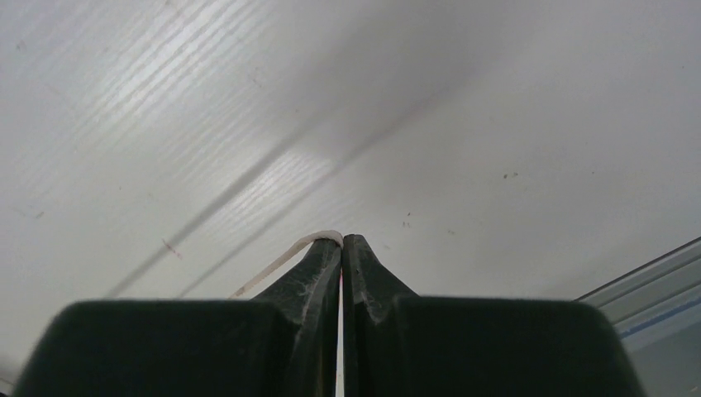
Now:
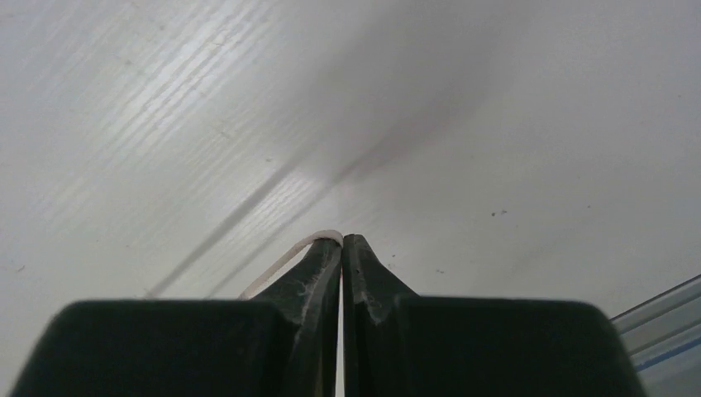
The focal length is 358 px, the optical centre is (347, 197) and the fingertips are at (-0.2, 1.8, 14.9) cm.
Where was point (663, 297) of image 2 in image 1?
[655, 263]
